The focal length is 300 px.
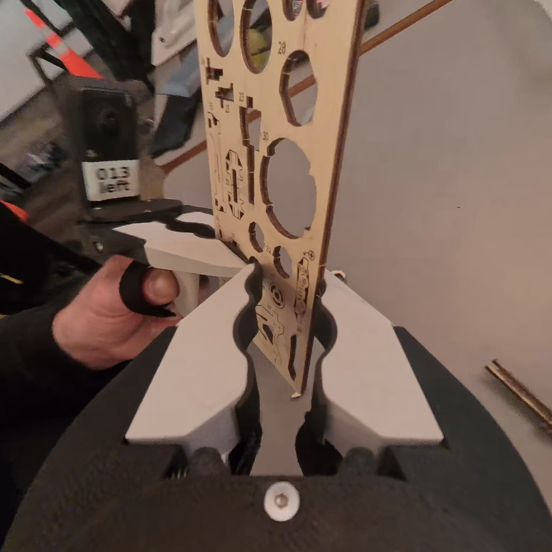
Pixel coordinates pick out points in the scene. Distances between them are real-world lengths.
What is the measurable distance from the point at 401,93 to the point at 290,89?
0.16 metres

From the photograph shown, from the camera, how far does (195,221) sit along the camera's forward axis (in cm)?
20.9

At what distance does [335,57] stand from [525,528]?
115 millimetres

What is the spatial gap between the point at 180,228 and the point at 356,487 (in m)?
0.19

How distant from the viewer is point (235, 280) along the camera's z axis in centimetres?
11.8

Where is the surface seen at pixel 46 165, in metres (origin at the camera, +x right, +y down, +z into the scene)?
(-2.035, -0.961, 2.789)

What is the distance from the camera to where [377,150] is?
30.0 cm

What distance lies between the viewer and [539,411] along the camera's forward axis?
0.476ft

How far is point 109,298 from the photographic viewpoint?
8.21 inches

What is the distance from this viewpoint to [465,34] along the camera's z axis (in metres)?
0.33

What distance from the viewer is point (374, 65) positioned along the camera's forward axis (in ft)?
1.21

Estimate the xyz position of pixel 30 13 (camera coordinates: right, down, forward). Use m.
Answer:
(-1.911, -2.033, 2.544)

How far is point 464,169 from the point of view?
0.813 ft

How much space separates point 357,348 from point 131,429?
0.196ft

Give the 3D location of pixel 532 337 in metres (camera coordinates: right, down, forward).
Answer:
(0.154, 0.038, 0.172)

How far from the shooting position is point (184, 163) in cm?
44.7

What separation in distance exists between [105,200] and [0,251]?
3.562ft

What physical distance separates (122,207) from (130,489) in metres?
0.22
